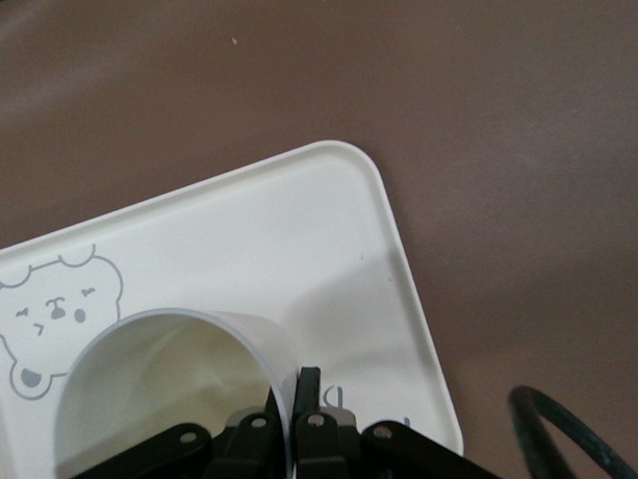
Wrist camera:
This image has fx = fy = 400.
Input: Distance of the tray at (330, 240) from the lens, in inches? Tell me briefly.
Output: The range from the camera to the tray at (330, 240) is 10.1 in.
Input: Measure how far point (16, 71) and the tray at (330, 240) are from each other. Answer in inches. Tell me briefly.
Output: The actual distance between point (16, 71) and the tray at (330, 240) is close to 10.0 in.
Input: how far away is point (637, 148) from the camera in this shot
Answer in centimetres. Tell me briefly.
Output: The distance from the camera to point (637, 148) is 23.7 cm.
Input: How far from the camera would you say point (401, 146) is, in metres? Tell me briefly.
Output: The depth of point (401, 146) is 0.254 m.
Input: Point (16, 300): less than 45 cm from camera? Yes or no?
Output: Yes.
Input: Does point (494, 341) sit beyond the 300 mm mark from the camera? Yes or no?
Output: No.
